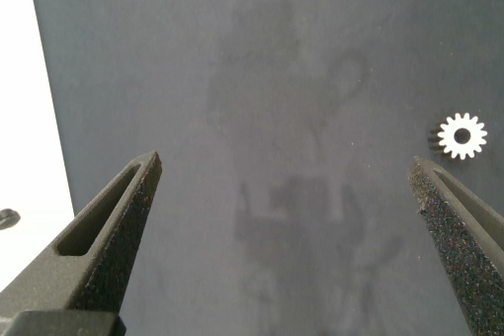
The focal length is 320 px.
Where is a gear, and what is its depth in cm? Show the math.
Position in the image: (461, 126)
Opposite edges: (446, 152), (478, 121)
Span in pixels = √((478 − 446)² + (152 − 121)²) = 45 px
Actual span ≈ 4.0 cm
Depth = focal length × actual span ÷ span in pixels = 320 × 4.0 ÷ 45 = 28.4 cm
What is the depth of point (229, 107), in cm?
34.6
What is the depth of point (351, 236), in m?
0.333
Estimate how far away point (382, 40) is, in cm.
32.6
